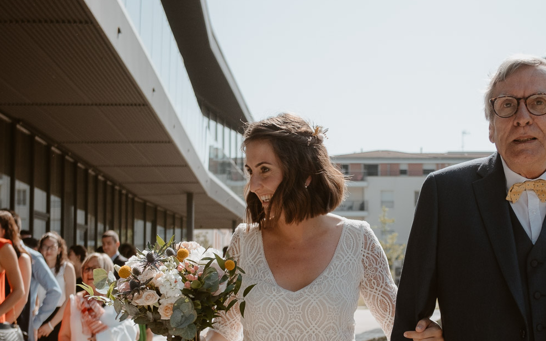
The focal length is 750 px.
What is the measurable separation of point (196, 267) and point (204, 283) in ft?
0.29

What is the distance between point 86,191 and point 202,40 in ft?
40.5

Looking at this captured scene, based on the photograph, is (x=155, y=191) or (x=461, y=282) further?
(x=155, y=191)

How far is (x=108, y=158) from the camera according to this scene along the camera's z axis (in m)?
17.4

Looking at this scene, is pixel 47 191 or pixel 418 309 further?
pixel 47 191

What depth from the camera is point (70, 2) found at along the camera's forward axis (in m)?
7.54

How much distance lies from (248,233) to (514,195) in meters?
1.37

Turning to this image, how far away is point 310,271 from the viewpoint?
3191mm

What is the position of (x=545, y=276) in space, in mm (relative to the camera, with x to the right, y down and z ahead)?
(888, 347, 2368)

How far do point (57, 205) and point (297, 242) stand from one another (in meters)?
13.4

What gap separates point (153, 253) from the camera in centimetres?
325

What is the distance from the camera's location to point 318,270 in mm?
3184

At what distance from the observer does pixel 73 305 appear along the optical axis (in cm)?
647

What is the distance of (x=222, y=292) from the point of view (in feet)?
9.91

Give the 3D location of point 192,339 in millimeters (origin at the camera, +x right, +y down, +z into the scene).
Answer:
(-330, 695, 3032)

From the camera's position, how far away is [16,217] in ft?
23.0

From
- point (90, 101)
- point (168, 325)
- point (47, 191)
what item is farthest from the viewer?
point (47, 191)

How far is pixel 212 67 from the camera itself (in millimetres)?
31947

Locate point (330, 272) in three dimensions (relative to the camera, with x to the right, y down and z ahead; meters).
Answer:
(0.24, 0.44, 3.14)

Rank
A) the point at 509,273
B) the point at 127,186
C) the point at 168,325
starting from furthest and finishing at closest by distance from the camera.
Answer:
1. the point at 127,186
2. the point at 168,325
3. the point at 509,273

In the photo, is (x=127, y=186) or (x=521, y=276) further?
(x=127, y=186)

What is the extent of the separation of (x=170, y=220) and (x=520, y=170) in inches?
1261

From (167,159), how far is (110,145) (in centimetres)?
183
